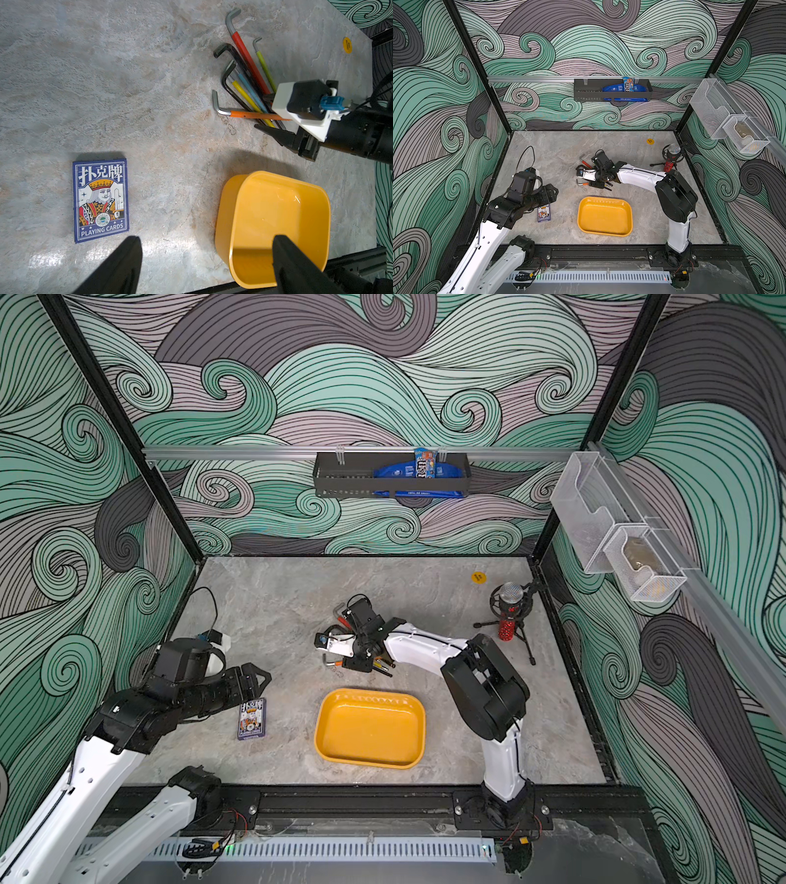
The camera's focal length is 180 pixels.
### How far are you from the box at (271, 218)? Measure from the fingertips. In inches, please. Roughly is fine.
about 13 inches

